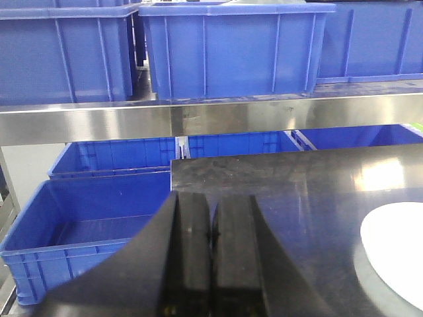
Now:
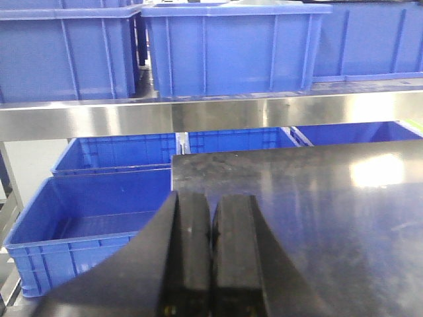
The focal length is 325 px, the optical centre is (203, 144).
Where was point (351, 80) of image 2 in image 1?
[355, 82]
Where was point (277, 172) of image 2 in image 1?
[281, 177]
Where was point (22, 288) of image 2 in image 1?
[18, 295]
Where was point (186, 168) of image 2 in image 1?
[186, 173]
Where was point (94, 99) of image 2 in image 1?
[90, 101]
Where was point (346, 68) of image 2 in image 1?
[350, 69]
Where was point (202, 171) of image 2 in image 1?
[202, 177]
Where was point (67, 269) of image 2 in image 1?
[64, 276]
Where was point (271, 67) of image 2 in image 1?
[273, 68]
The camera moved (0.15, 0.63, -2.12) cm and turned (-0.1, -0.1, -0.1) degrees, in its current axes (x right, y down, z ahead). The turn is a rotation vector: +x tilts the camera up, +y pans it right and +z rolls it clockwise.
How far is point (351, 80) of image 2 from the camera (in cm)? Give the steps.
In image 1: (355, 82)
Lens distortion: small
Without the rotation = (355, 82) rotated by (0.1, 0.1, 0.1) degrees = (356, 82)
Disparity in x = 356 - 351 = 5 px, too small to triangulate
Estimated depth ≈ 76.1 cm
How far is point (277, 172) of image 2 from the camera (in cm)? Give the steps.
In image 1: (281, 177)
Lens distortion: small
Without the rotation = (281, 177) rotated by (0.1, 0.1, 0.1) degrees = (282, 177)
Disparity in x = 282 - 277 = 5 px, too small to triangulate
Estimated depth ≈ 55.0 cm
